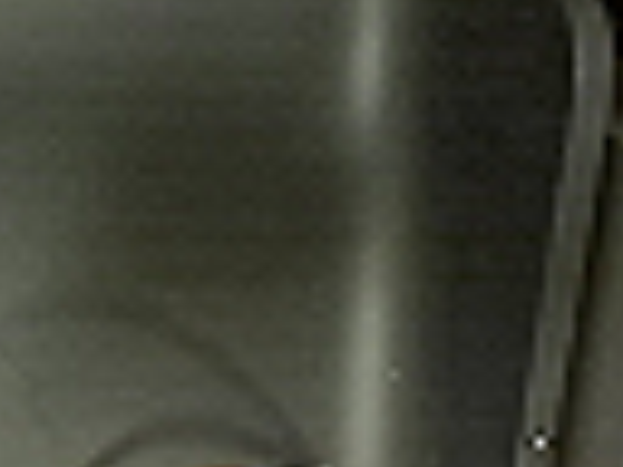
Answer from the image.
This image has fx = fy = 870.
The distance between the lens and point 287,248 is 20.5 cm.
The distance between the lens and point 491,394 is 20.8 cm.
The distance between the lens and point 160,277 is 19.7 cm.
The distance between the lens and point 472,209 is 19.9 cm.
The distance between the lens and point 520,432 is 20.6 cm.
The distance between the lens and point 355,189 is 20.6 cm.
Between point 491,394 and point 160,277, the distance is 8.2 cm.
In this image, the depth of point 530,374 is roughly 20.0 cm.
